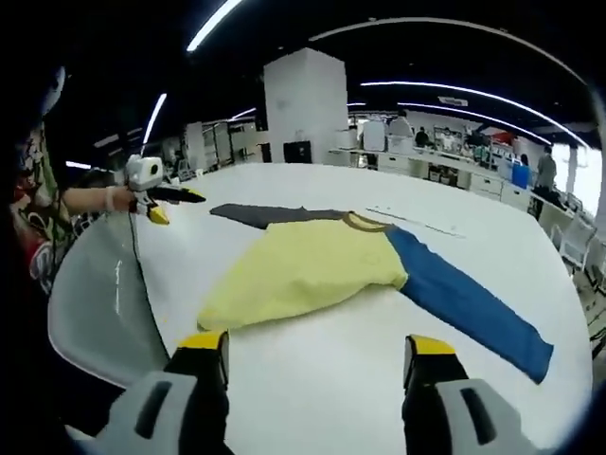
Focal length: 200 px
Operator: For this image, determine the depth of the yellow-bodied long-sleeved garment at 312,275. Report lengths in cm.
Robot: It's roughly 27.8 cm from the lens.
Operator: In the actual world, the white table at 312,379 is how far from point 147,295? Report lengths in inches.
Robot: Approximately 13.6 in.
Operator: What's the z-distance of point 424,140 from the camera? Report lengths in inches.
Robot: The camera is 171.7 in from point 424,140.
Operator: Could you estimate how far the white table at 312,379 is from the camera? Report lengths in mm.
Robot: I'd estimate 171 mm.
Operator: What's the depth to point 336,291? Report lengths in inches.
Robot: That's 10.1 in.
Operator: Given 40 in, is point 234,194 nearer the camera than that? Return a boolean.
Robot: True
